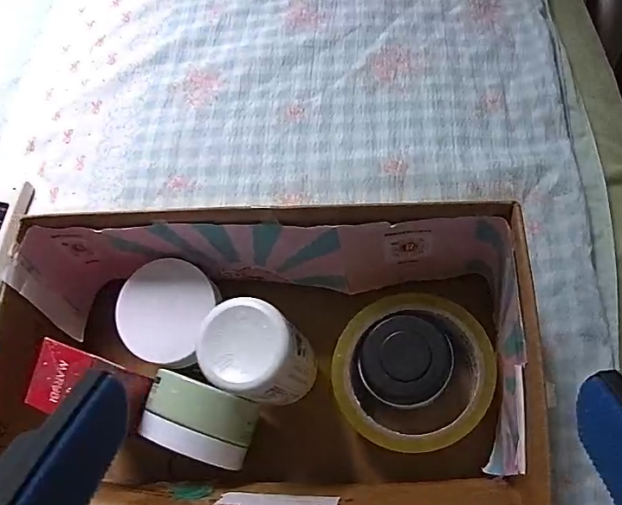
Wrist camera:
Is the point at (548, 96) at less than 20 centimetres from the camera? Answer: no
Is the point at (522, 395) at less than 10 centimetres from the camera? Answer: no
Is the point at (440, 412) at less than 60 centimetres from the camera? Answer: yes
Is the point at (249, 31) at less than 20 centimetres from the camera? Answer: no
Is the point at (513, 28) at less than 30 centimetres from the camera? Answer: no
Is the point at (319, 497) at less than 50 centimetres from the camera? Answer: yes
